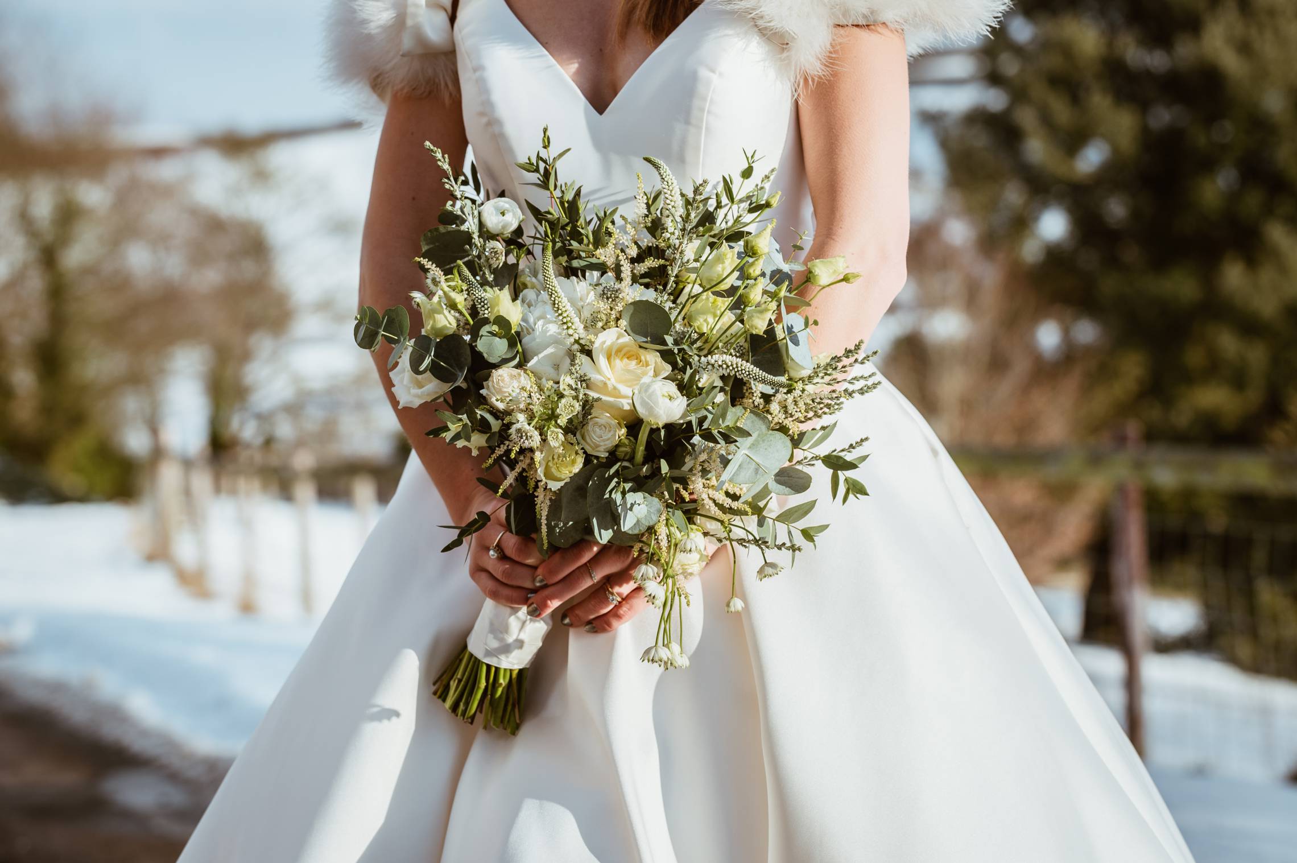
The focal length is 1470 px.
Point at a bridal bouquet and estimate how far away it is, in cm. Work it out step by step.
Pixel: (620, 389)
Endpoints: (516, 732), (646, 161)
Span in the image = sqrt((646 - 516)^2 + (732 - 161)^2) = 586 px
Actual span: about 45.0 cm
Depth = focal length * actual span / span in the image = 1470 * 45.0 / 586 = 112.9 cm
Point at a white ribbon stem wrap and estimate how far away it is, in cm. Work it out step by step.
Pixel: (507, 636)
Endpoints: (469, 638), (549, 630)
Span in the image = sqrt((549 - 469)^2 + (638 - 630)^2) = 80 px
Actual span: about 6.8 cm
Depth = focal length * actual span / span in the image = 1470 * 6.8 / 80 = 125.0 cm
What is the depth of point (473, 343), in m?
1.129
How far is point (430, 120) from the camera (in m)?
1.452
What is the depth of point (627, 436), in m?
1.129
